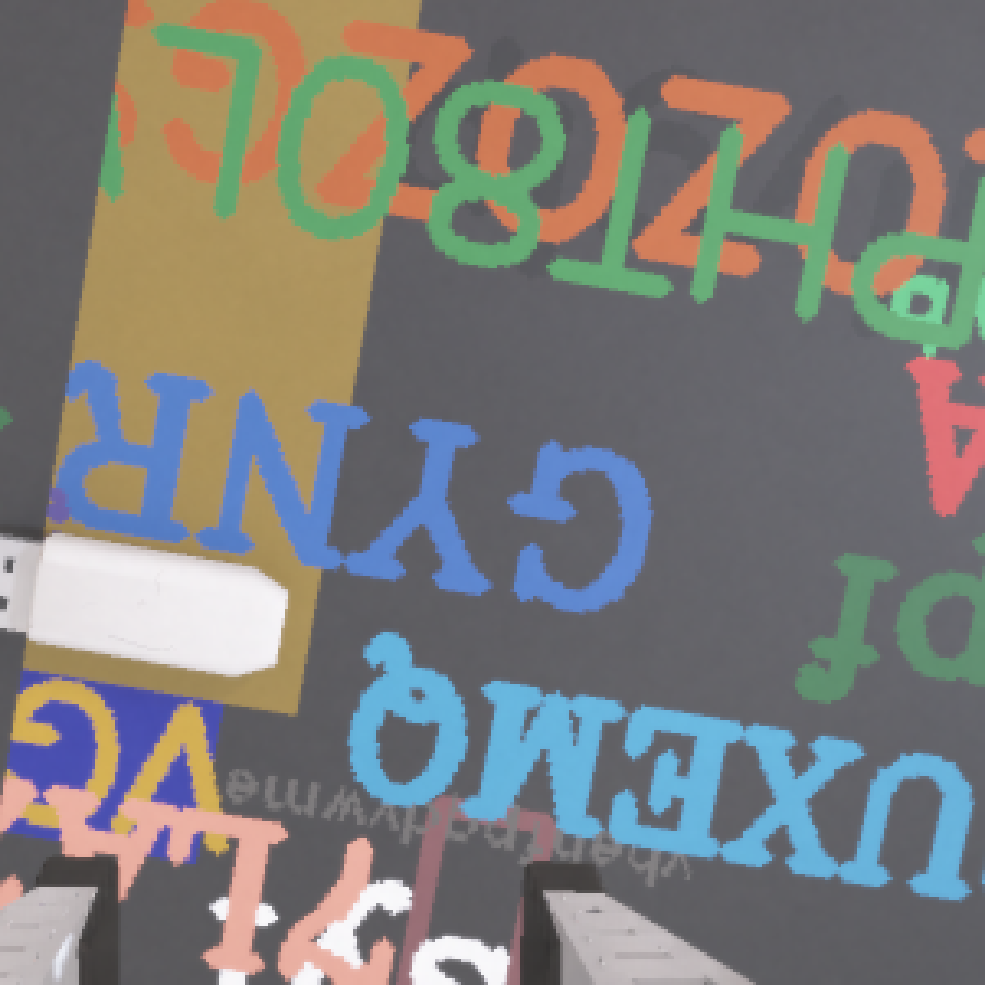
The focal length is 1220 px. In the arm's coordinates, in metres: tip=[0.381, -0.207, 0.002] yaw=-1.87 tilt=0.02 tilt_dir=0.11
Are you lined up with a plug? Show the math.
Plug: pixel (132, 603)
Spot straight below the gripper: (326, 744)
Gap right in the image ≈ -0.030 m
Gap up in the image ≈ 0.025 m
Image right, in the arm's axes = (cos(yaw), sin(yaw)) = (cos(-1.87), sin(-1.87)) = (-0.295, -0.956)
Image up, in the arm's axes = (-sin(yaw), cos(yaw)) = (0.956, -0.295)
Move = gap right * image right + gap up * image up = -0.030 * (-0.295, -0.956) + 0.025 * (0.956, -0.295) = (0.033, 0.021) m
Target = tip + move = (0.381, -0.207) + (0.033, 0.021) = (0.414, -0.186) m
Length of the move = sqrt(0.033^2 + 0.021^2) = 0.039 m
Lined up (within 0.02 m)? 0.039 >= 0.02, so no
